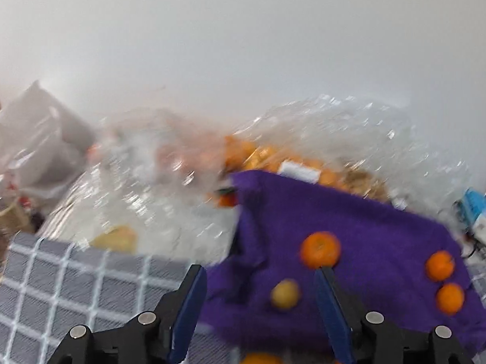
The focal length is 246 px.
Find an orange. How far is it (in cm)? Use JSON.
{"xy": [320, 249], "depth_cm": 23.9}
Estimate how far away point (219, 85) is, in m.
0.372
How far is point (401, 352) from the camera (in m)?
0.054
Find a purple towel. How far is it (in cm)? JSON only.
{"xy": [376, 226], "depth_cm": 32.7}
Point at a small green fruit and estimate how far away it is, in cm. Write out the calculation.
Location: (284, 293)
Opposite edges: (278, 308), (293, 280)
Span in pixels = sqrt((293 - 278)^2 + (308 - 280)^2) = 32 px
Actual span: about 2.8 cm
Distance = focal length * actual span / span in pixels = 246 * 2.8 / 32 = 21.5 cm
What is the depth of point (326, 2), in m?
0.277
